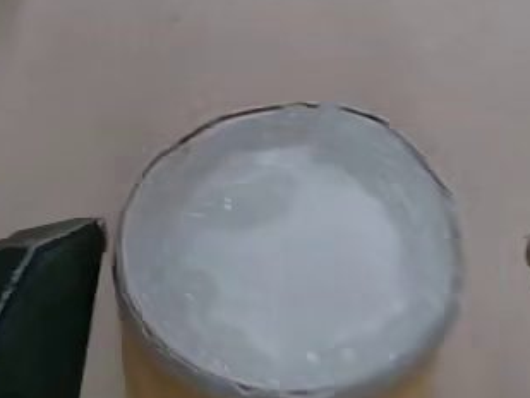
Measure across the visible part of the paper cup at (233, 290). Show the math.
Real size: about 4.3 cm
Edges: (119, 253), (432, 355)
Size in the image = sqrt((432 - 119)^2 + (355 - 253)^2) = 329 px
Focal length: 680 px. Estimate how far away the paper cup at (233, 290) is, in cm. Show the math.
Depth = focal length * real size / size in the image = 680 * 4.3 / 329 = 8.9 cm
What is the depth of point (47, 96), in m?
0.22
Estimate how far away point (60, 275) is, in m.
0.09
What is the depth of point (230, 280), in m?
0.09
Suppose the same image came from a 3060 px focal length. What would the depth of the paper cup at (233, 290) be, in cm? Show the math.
Depth = focal length * real size / size in the image = 3060 * 4.3 / 329 = 40.0 cm
